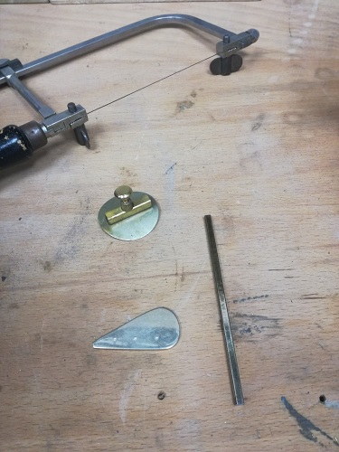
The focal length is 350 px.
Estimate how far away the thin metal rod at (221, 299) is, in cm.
18.0
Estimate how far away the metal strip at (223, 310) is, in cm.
18.0
